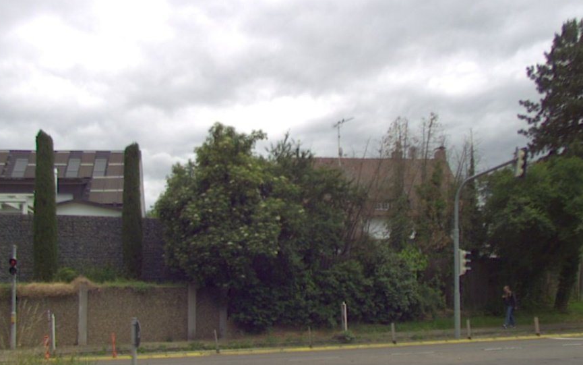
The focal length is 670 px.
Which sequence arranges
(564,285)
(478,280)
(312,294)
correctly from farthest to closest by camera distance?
(564,285) > (478,280) > (312,294)

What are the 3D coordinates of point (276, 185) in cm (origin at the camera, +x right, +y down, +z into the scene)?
(-57, 15, 2514)

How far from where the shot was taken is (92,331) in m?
23.0

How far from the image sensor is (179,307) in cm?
2454

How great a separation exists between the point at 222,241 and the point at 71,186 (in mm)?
27391

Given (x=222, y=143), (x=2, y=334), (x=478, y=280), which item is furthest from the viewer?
(x=478, y=280)

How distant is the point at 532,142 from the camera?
119 ft

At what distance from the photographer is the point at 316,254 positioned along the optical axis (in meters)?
27.1

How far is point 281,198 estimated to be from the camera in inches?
1020

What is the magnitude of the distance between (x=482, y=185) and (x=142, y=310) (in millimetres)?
19063

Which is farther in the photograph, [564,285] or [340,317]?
[564,285]

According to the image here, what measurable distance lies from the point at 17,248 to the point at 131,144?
6011mm

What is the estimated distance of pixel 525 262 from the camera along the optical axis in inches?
1282

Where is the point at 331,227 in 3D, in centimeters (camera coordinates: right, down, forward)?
(147, 165, 2550)

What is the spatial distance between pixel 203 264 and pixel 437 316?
12096 mm

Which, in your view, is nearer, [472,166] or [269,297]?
[269,297]

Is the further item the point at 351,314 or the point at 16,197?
the point at 16,197

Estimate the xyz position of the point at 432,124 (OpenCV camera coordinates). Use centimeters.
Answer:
(643, -252, 3238)

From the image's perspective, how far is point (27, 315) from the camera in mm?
22127

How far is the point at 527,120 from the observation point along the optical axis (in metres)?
37.8

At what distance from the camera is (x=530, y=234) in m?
33.4

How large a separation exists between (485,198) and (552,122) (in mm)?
7285

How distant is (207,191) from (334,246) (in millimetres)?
6907
